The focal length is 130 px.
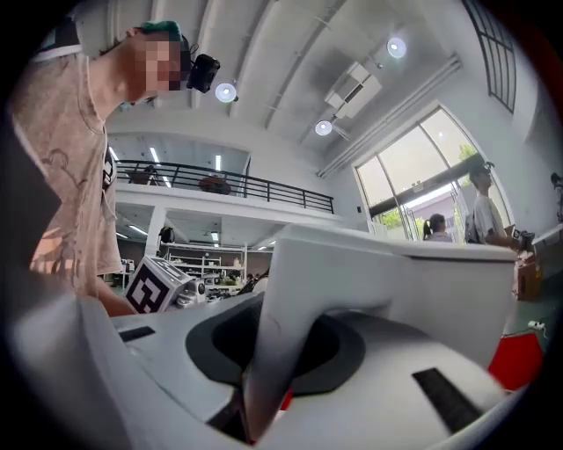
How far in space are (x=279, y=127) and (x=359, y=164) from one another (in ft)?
10.102

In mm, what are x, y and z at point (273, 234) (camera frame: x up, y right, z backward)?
(-367, -307, -4883)

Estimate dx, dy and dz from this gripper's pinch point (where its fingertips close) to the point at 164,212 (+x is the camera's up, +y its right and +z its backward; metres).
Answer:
(0.316, -2.547, -2.232)

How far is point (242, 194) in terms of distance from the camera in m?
3.964

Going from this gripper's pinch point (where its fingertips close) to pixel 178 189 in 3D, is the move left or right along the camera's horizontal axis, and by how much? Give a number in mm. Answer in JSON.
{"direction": "left", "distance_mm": 2350}

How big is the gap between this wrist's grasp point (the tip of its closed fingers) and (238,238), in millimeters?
5660

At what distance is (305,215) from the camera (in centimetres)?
384.8

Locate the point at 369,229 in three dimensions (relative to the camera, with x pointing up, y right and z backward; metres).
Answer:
(-0.111, 1.767, -2.403)

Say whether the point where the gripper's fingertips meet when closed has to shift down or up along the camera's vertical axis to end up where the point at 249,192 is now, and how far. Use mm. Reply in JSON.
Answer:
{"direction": "up", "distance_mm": 977}

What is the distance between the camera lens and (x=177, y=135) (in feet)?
10.420

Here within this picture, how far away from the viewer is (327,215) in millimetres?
4103

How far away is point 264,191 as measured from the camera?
376.6cm

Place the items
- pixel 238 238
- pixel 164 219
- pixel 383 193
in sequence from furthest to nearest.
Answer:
pixel 238 238
pixel 383 193
pixel 164 219

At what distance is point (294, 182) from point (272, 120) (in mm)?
2238

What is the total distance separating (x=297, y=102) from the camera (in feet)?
10.421

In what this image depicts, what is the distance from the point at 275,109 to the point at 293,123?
0.820m

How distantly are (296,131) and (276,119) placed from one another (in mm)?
850

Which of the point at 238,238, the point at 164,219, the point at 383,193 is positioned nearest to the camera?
the point at 164,219

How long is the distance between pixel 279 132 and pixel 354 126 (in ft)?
8.654

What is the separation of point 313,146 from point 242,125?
9.076 feet

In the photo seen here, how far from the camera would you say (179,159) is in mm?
4571

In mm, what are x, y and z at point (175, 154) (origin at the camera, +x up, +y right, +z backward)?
(2926, -4411, -4292)

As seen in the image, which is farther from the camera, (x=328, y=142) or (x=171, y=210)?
(x=328, y=142)

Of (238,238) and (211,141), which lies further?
(238,238)

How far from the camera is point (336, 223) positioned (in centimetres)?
423.7

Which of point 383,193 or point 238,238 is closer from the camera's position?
point 383,193

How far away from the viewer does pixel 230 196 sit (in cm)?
304.8
